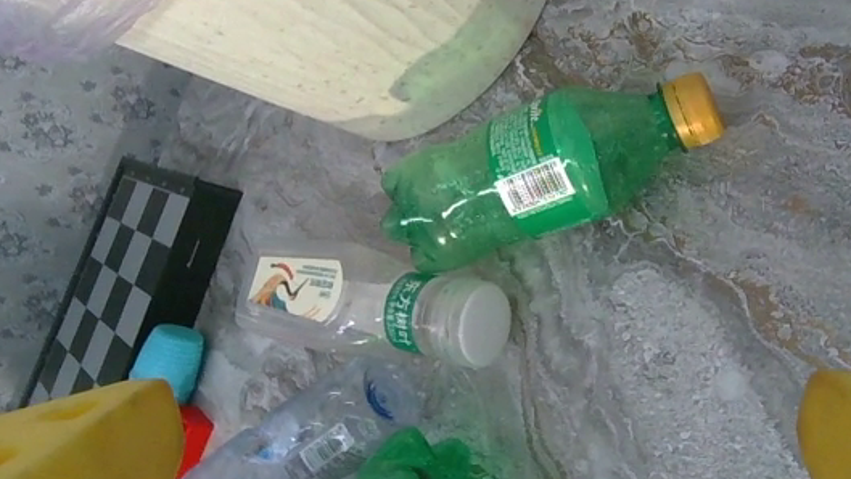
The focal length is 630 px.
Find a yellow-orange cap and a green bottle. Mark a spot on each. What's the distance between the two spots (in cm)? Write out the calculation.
Yellow-orange cap: at (692, 105), depth ≈ 25.2 cm
Green bottle: at (555, 164), depth ≈ 25.9 cm
Offset in the image plane ≈ 5.9 cm
Depth offset = 25.9 - 25.2 = 0.7 cm
Total distance = √(offset in the image plane² + depth offset²) = √(5.9² + 0.7²) = 5.9 cm
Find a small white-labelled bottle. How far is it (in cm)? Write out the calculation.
Position in the image: (324, 296)
Edge pixels: (369, 352), (380, 253)
Size in pixels = √((380 - 369)² + (352 - 253)²) = 100 px
True size ≈ 4.9 cm
Depth = focal length × true size / size in pixels = 630 × 4.9 / 100 = 30.9 cm
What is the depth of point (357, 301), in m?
0.31
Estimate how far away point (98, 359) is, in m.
0.51
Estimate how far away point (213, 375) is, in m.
0.47
